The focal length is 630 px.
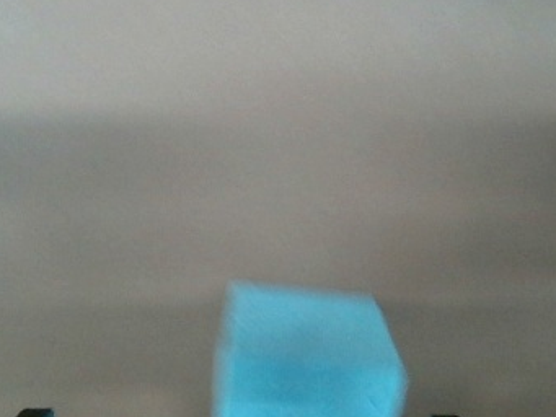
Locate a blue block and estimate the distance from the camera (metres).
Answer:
(302, 404), 0.206 metres

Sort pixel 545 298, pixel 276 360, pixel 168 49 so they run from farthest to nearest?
pixel 545 298 > pixel 168 49 > pixel 276 360

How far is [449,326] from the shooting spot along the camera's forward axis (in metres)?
0.265

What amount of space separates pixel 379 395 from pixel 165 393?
106 millimetres

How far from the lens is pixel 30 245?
0.834 ft

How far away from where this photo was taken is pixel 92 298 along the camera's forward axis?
0.261 m

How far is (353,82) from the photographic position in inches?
9.36

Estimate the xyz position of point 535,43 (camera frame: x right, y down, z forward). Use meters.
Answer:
(0.096, -0.062, 0.234)

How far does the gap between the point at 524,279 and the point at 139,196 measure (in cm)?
16.0

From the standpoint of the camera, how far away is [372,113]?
0.790ft

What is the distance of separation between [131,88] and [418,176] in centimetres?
11.5

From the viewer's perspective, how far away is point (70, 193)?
0.249 meters

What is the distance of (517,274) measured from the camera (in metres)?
0.259

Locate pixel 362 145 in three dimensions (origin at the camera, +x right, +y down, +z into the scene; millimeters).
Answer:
(33, -24, 244)

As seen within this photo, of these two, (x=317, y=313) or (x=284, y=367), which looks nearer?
(x=284, y=367)

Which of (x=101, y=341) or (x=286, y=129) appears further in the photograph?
(x=101, y=341)

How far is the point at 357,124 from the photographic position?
0.794 ft

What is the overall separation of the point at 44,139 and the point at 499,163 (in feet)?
0.580
